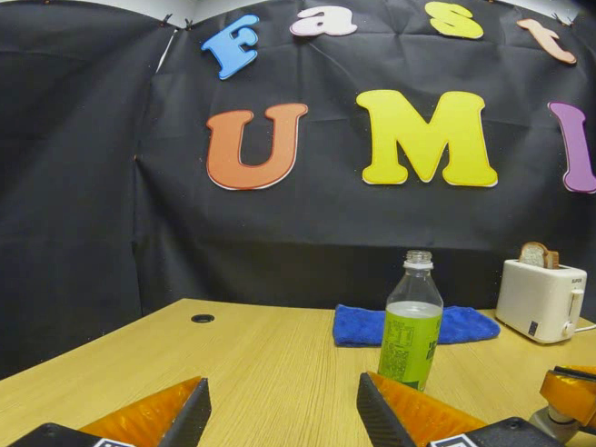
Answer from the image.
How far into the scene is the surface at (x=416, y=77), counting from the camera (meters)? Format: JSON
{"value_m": 0.654}

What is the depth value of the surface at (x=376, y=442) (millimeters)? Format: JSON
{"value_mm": 90}

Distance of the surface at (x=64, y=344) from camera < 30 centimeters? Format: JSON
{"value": false}

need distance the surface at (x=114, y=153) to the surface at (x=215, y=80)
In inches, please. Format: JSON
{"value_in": 16.3}

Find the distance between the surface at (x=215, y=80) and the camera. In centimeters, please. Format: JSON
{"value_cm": 82.4}

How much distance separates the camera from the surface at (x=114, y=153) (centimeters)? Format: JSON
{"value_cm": 71.5}

